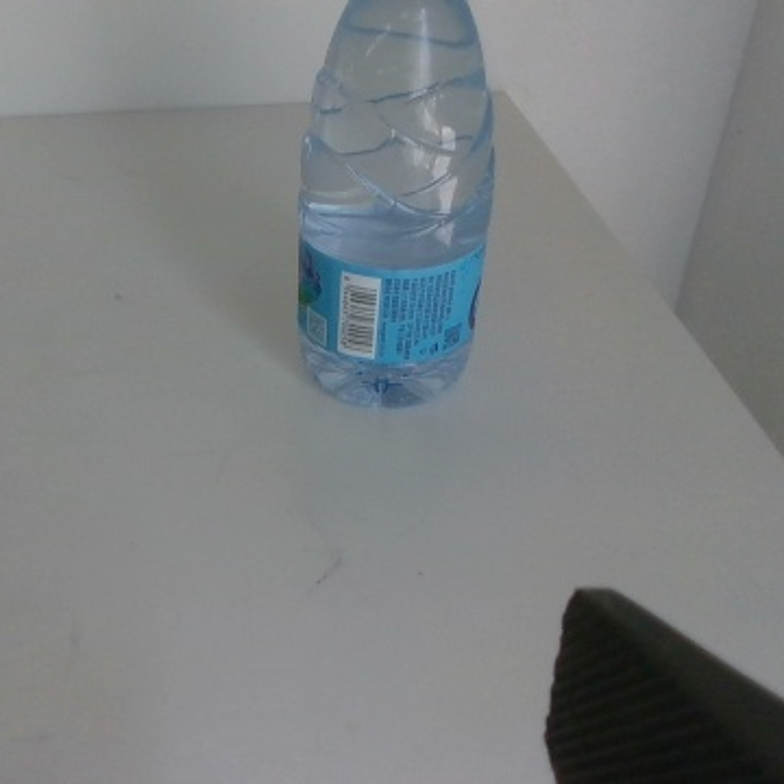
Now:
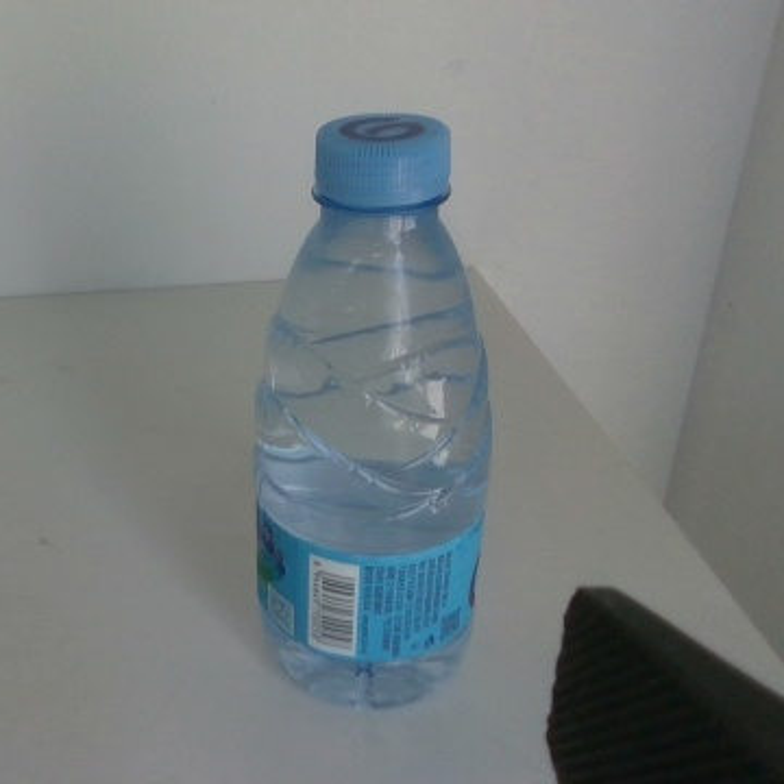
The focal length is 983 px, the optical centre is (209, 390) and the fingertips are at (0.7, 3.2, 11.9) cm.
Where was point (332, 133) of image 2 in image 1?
out of view
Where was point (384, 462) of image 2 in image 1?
[404, 187]
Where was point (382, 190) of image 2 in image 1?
out of view
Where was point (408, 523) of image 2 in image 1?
[420, 242]
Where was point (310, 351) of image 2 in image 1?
[347, 100]
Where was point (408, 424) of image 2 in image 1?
[424, 153]
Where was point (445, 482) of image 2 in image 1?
[453, 208]
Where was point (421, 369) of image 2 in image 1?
[437, 113]
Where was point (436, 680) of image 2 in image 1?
[439, 389]
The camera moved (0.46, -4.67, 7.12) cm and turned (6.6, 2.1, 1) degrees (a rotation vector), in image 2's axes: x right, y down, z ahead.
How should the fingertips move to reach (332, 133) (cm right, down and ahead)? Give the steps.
In image 1: out of view, so can't triangulate
Estimated depth: about 23.2 cm
Right of the camera = (x - centre x) * depth / focal length = (332 - 209) * 23.2 / 983 = 2.9 cm
Down from the camera = (y - centre y) * depth / focal length = (133 - 390) * 23.2 / 983 = -6.1 cm
Offset = (right, down, depth) - fingertips = (2.9, -6.1, 23.2) - (0.7, 3.2, 11.9) = (2.2, -9.3, 11.3) cm
Is that point where the fingertips would close? no
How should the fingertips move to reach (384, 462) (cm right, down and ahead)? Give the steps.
In image 1: (404, 187)
Lens distortion: small
With the camera's turn undone = (404, 187) rotated by (-6.6, -2.1, -1) degrees = (361, 301)
Disparity in y = 301 - 462 = -161 px
Pixels from centre = 301 - 390 = -89 px
Depth = (focal length * move down - pixels from centre * move ahead) / disparity = (983 * (-4.67) - (-89) * 7.12) / (-161) = (-4590.61 - (-633.68)) / (-161) = -3956.93 / (-161) = 24.6 cm
Right of the camera = (x - centre x) * depth / focal length = (384 - 209) * 24.6 / 983 = 4.4 cm
Down from the camera = (y - centre y) * depth / focal length = (462 - 390) * 24.6 / 983 = 1.8 cm
Offset = (right, down, depth) - fingertips = (4.4, 1.8, 24.6) - (0.7, 3.2, 11.9) = (3.7, -1.4, 12.7) cm
Is that point where the fingertips would close? no
